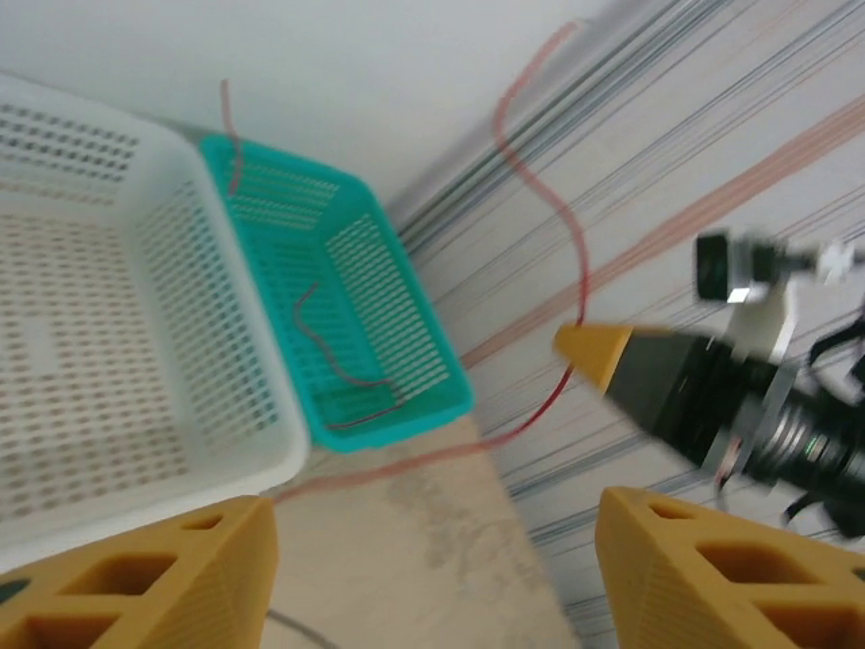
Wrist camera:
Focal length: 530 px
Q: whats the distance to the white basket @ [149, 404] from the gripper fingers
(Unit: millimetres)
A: 426 millimetres.
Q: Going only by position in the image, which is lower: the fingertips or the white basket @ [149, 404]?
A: The fingertips.
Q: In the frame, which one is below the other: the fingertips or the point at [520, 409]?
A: The fingertips.
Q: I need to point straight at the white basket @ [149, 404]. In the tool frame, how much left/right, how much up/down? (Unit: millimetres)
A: 240 millimetres to the left / 188 millimetres down.
